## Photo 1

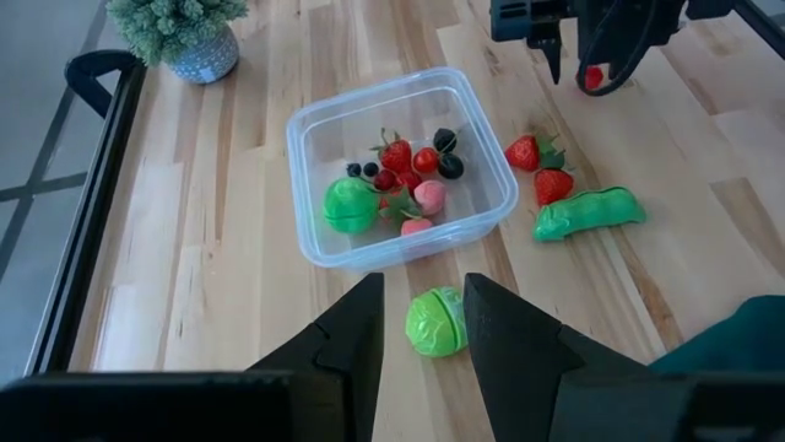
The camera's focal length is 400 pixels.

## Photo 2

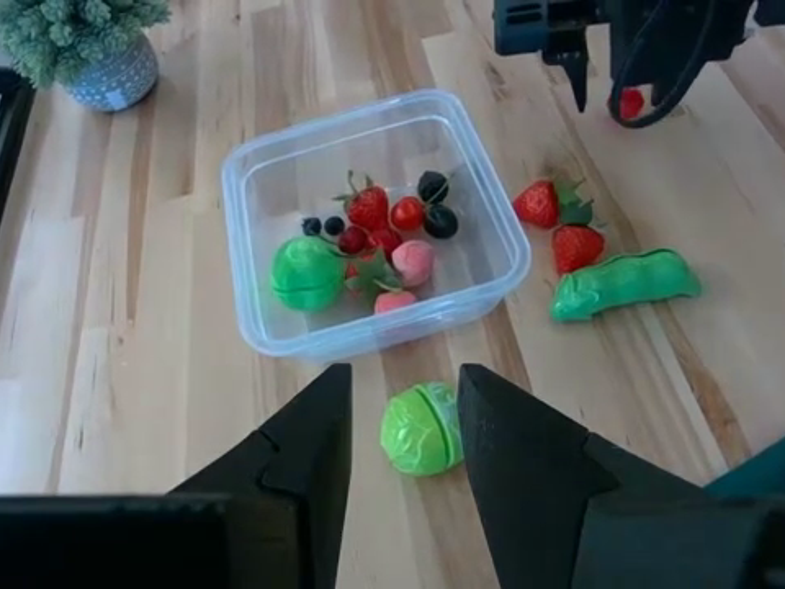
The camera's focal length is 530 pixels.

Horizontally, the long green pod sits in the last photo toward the right.
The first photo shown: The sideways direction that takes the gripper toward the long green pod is right.
